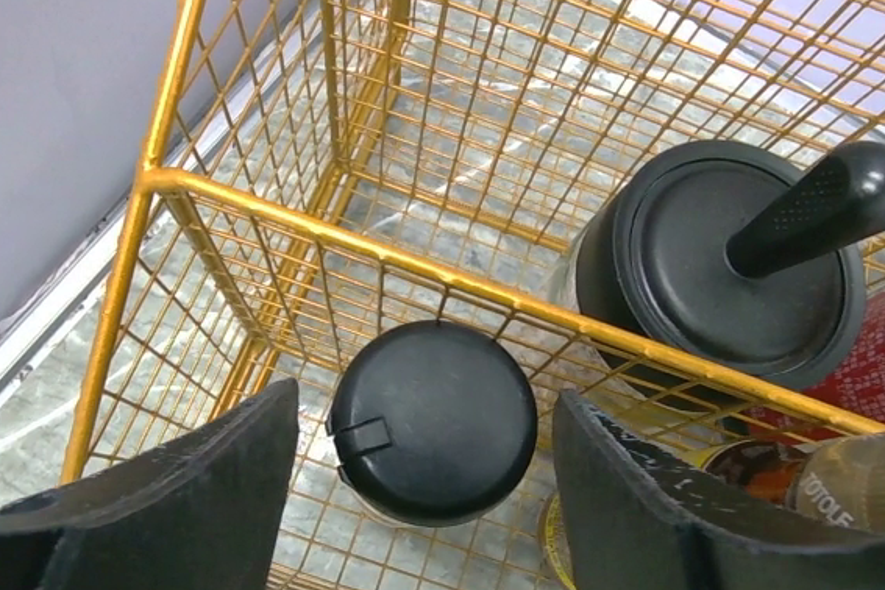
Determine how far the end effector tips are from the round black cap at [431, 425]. approx. 0.024 m
